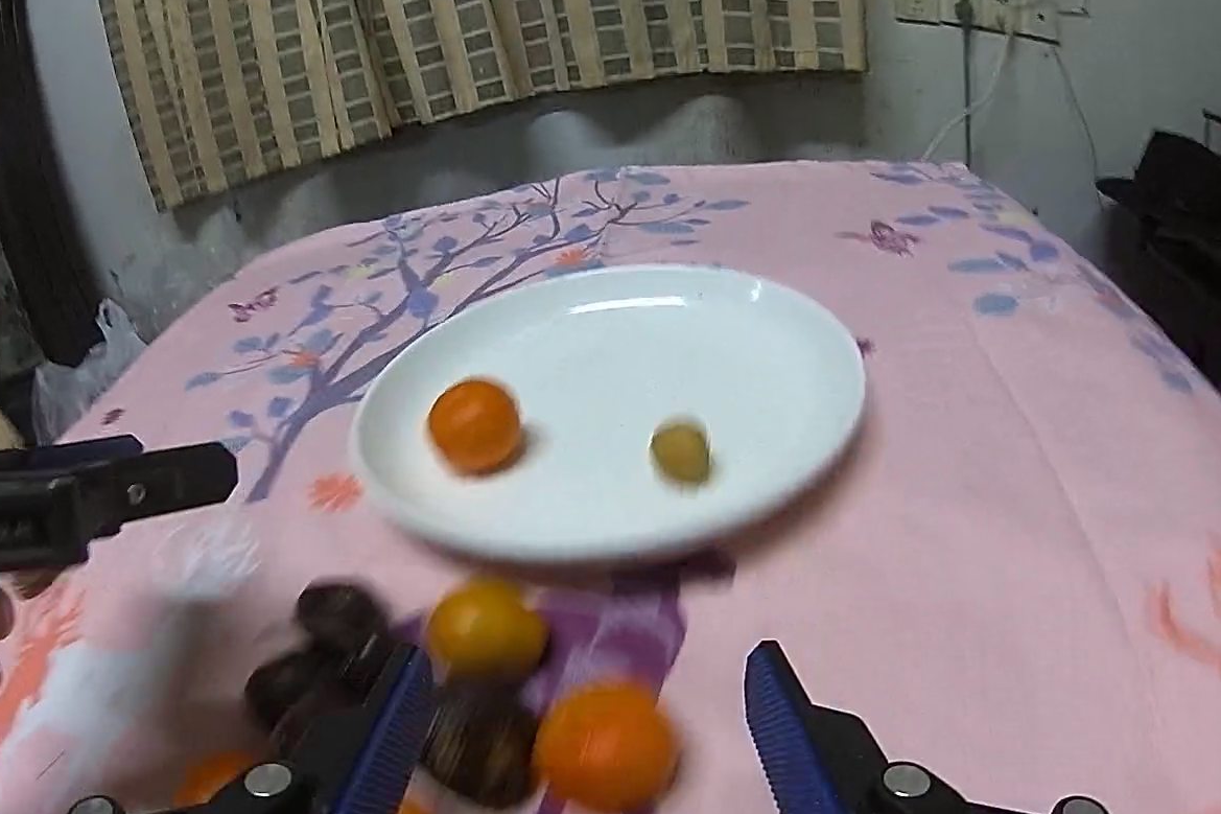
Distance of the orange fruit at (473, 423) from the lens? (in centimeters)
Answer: 28.5 cm.
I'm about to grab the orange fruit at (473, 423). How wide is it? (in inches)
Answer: 1.6 in.
